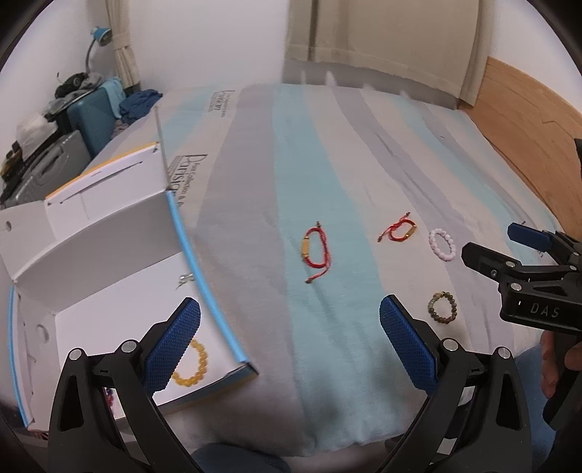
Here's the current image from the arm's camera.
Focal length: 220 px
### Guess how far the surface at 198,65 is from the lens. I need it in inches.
33.1 inches.

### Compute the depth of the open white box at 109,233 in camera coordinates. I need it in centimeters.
23.1 centimeters.

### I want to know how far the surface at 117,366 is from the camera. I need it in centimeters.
4.9 centimeters.

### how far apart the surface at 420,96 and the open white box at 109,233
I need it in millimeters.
1614 millimeters.

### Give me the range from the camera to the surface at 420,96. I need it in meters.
1.029 meters.

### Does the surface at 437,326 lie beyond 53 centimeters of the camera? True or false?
False.

